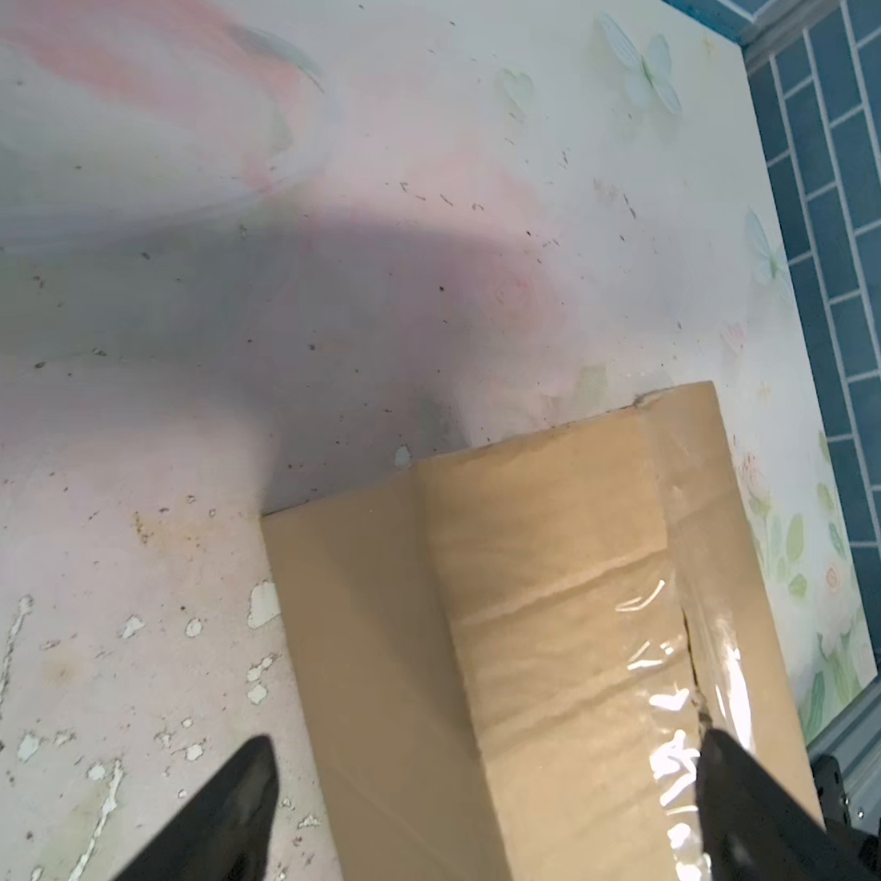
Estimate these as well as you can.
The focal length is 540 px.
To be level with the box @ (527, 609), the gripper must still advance 38 mm.
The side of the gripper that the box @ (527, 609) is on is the right.
